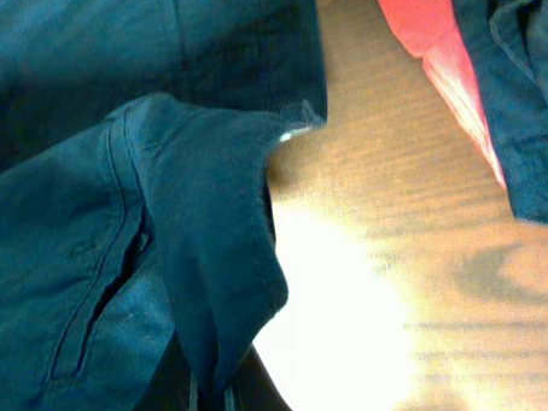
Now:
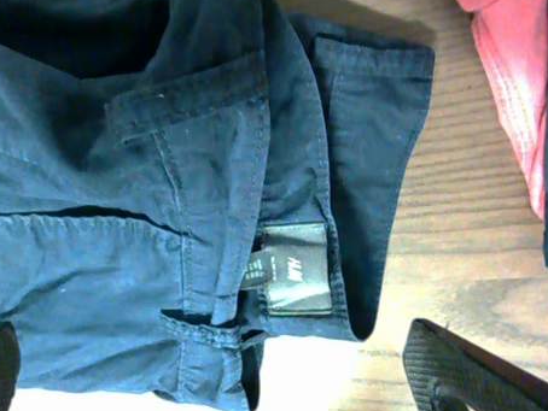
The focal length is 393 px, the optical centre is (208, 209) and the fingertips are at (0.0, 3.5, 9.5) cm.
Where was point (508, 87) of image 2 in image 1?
[455, 99]
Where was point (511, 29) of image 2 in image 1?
[445, 63]
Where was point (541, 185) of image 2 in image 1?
[496, 160]
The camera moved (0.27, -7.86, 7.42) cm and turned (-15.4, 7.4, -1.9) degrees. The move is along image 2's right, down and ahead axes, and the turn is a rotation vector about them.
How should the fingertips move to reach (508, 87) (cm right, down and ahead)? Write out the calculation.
Same point in image 1: (455, 99)
Lens distortion: small
With the camera's turn undone = (455, 99) rotated by (15.4, -7.4, 1.9) degrees = (417, -6)
Shift in y = -6 - 87 = -93 px
Pixels from centre = -6 - 209 = -215 px
Depth = (focal length * move down - pixels from centre * move ahead) / shift = (393 * (-7.86) - (-215) * 7.42) / (-93) = (-3088.98 - (-1595.3)) / (-93) = -1493.68 / (-93) = 16.1 cm
Right of the camera: about 12.5 cm
Down from the camera: about -5.0 cm
From the fingertips = (right, down, depth) - fingertips = (12.5, -5.0, 16.1) - (0.0, 3.5, 9.5) = (12.5, -8.5, 6.6) cm
Would closing now pinch that exact spot? no
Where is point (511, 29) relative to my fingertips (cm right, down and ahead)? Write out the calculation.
Same point in image 1: (445, 63)
Lens distortion: small
With the camera's turn undone = (445, 63) rotated by (15.4, -7.4, 1.9) degrees = (415, -49)
Shift in x = 415 - 511 = -96 px
Pixels from centre = 415 - 208 = 207 px
Depth = (focal length * move right - pixels from centre * move ahead) / shift = (393 * 0.27 - 207 * 7.42) / (-96) = (106.11 - 1535.94) / (-96) = -1429.83 / (-96) = 14.9 cm
Right of the camera = (x - centre x) * depth / focal length = (511 - 208) * 14.9 / 393 = 11.5 cm
Down from the camera = (y - centre y) * depth / focal length = (29 - 209) * 14.9 / 393 = -6.8 cm
From the fingertips = (right, down, depth) - fingertips = (11.5, -6.8, 14.9) - (0.0, 3.5, 9.5) = (11.5, -10.3, 5.4) cm
Would closing now pinch that exact spot? no
